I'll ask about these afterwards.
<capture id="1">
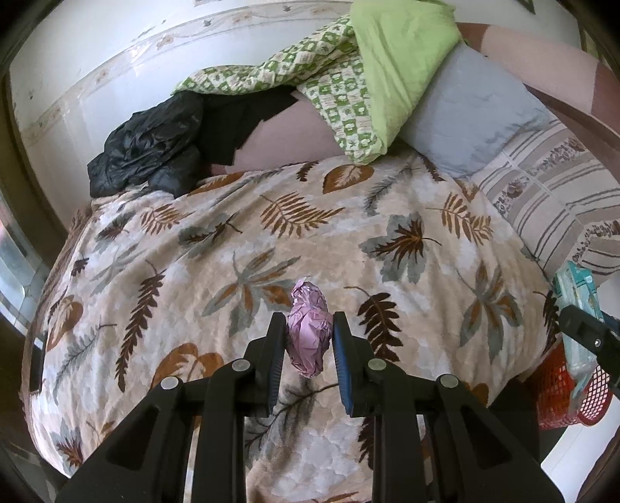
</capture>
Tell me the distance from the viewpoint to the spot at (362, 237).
Around 401 millimetres.
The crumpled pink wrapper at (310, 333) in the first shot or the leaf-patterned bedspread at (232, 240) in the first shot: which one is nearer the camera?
The crumpled pink wrapper.
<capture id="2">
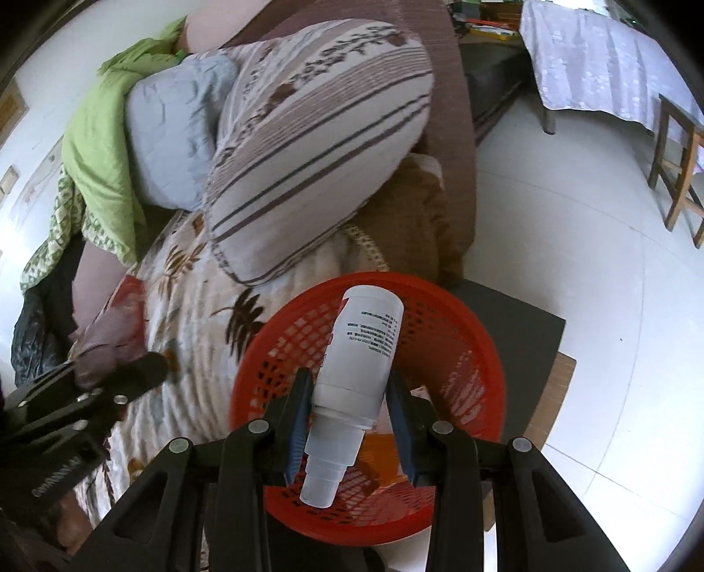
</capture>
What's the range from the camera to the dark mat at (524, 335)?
Around 311 millimetres.
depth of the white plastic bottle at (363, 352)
Around 106 millimetres.
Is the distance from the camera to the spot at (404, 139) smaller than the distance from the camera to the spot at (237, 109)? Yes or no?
Yes.
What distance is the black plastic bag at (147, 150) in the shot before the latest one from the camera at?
Around 506 millimetres.
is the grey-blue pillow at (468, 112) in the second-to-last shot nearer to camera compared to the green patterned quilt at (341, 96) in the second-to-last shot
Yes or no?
Yes.
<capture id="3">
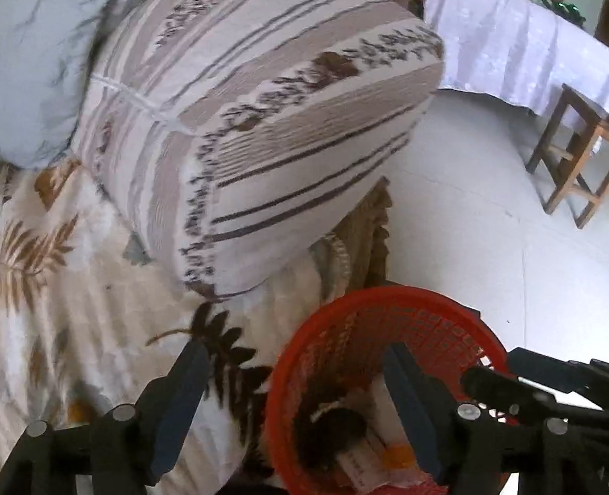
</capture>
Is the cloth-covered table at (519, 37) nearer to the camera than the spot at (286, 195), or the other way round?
The spot at (286, 195).
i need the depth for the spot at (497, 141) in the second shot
Around 941 millimetres.
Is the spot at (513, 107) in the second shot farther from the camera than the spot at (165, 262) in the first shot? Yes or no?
Yes.
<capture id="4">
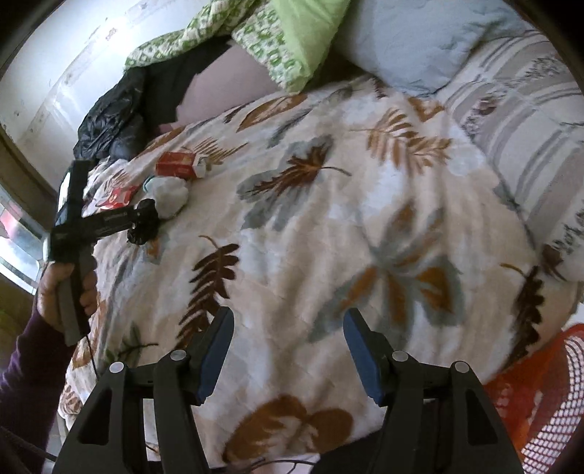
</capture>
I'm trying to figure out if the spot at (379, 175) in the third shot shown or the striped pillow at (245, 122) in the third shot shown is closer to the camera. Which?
The striped pillow at (245, 122) in the third shot shown.
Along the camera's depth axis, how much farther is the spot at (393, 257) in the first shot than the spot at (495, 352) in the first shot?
Around 135 millimetres.
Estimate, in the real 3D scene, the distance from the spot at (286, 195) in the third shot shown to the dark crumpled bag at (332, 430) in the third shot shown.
Around 255 millimetres.
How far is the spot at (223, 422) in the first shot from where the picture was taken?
Around 51 millimetres.
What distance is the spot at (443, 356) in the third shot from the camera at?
Around 283 millimetres.
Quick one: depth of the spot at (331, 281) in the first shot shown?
Around 342 millimetres.
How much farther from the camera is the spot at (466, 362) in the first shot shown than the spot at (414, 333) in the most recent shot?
79 millimetres.
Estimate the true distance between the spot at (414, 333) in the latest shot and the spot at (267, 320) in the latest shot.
Around 119 millimetres.
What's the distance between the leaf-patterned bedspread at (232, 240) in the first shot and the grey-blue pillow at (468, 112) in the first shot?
Around 627 millimetres.
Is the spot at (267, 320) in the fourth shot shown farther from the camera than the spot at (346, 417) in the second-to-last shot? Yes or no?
No.
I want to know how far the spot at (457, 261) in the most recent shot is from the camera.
Around 156 millimetres.
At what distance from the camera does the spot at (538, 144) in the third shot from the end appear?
Around 854 millimetres.
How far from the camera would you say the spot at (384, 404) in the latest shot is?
Around 60 millimetres.
